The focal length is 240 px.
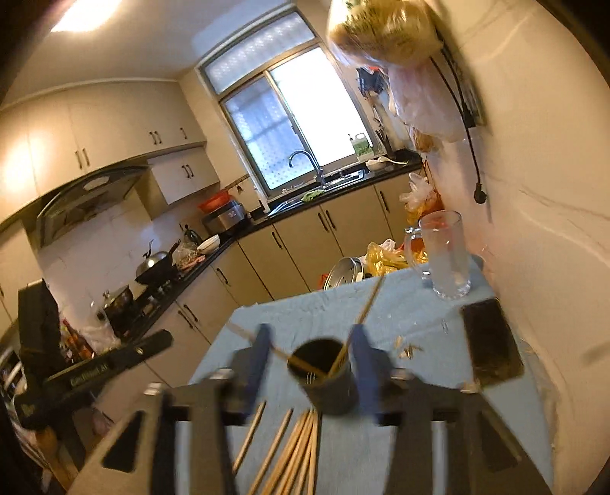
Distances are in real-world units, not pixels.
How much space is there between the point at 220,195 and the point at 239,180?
23.2 centimetres

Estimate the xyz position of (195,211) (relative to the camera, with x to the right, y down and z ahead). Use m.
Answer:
(-1.121, -0.563, 2.065)

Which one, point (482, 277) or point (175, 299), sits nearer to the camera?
point (482, 277)

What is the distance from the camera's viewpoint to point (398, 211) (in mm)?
1347

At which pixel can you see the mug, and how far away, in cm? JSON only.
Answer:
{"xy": [446, 255], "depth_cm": 34.8}

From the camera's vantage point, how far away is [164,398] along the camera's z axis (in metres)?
0.068

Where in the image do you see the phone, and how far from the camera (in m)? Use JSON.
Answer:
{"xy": [492, 343], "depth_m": 0.255}

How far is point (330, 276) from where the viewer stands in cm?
101.2

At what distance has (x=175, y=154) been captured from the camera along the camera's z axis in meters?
1.589

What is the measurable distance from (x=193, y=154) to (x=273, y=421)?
2.222 metres

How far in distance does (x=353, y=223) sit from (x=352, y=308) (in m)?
1.056

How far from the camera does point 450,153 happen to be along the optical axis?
2.043 ft

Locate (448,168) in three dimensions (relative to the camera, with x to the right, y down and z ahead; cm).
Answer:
(52.9, -38.0, 71.3)

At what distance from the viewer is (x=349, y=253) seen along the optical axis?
1.597m

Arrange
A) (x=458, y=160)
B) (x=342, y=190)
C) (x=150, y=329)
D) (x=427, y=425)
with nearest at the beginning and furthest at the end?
(x=427, y=425) < (x=458, y=160) < (x=150, y=329) < (x=342, y=190)

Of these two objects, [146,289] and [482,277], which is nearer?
[482,277]

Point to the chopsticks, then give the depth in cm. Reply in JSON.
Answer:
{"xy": [294, 453], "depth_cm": 25.8}

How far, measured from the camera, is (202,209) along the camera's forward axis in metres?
1.968

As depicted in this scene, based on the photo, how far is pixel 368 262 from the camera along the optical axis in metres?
0.869

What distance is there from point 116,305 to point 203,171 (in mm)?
1474

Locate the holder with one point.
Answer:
(328, 375)
